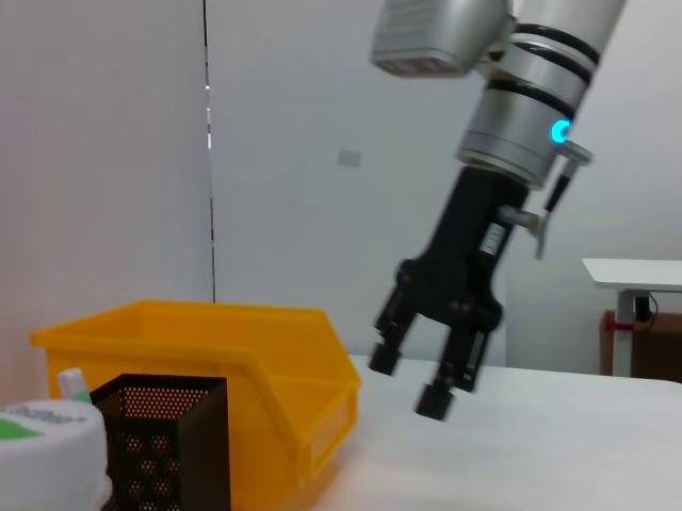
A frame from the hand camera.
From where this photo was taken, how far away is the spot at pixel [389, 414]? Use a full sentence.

The camera is separated from the spot at pixel [389, 414] by 25.3 in.

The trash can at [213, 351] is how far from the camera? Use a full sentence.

Seen from the camera, the trash can at [213, 351] lies at a depth of 17.0 in.

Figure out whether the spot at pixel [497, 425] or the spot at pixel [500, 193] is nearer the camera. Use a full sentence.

Comparing how far the spot at pixel [500, 193] and the spot at pixel [497, 425] are from the camera, the nearer is the spot at pixel [500, 193].

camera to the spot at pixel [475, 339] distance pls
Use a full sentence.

Seen from the camera, the spot at pixel [475, 339] lies at a depth of 15.9 in.

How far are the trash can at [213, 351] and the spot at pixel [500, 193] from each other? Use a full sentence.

Between the trash can at [213, 351] and the spot at pixel [500, 193], the distance is 8.3 in.

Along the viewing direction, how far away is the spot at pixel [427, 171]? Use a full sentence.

The spot at pixel [427, 171] lies at roughly 32.1 in from the camera.

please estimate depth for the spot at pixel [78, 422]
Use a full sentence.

In this image, the depth of the spot at pixel [78, 422] is roughly 5.5 in.

